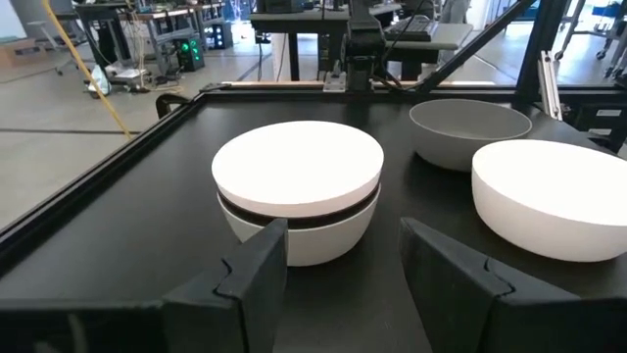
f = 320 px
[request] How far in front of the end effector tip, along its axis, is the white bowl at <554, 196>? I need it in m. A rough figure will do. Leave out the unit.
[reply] 0.23
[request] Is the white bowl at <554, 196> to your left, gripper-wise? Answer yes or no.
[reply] No
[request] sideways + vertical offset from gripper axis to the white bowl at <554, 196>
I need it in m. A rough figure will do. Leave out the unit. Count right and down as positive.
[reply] [0.26, 0.08]
